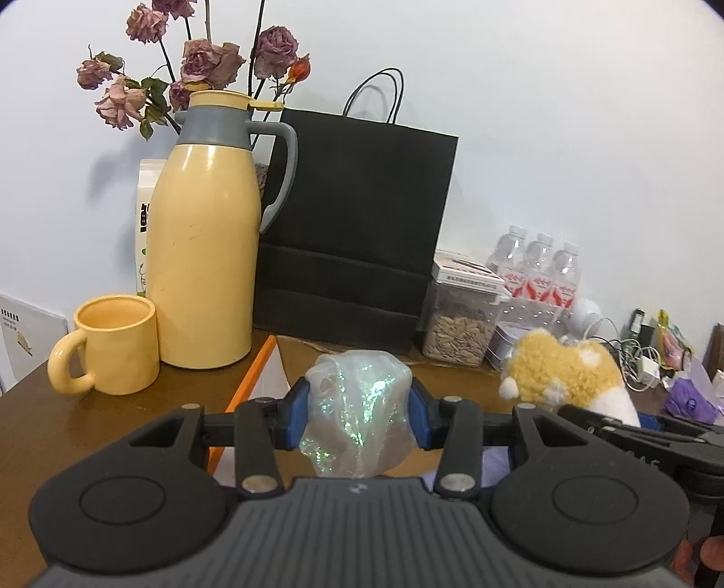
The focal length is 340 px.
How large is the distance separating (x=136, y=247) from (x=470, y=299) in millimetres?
477

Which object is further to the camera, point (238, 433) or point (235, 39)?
point (235, 39)

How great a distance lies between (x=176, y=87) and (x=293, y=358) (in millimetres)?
357

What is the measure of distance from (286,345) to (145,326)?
14.7cm

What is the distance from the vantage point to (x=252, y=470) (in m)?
0.064

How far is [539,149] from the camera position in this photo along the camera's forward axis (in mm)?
510

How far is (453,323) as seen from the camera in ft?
1.573

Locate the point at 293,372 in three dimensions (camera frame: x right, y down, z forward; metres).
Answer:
(-0.068, 0.073, 0.336)

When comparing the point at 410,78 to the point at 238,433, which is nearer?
the point at 238,433

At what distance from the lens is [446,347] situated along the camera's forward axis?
49.1 centimetres

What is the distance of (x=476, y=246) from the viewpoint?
0.573 meters

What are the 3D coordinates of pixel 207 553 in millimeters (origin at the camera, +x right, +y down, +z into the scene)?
(-24, 39, 37)

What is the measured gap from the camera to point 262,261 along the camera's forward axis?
0.471 metres

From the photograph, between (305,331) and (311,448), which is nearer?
(311,448)

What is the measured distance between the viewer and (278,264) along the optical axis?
0.472 metres

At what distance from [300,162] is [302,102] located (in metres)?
0.154

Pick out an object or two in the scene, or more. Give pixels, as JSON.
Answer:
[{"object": "glittery clear bag", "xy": [358, 407]}]

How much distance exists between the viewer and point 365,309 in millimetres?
485
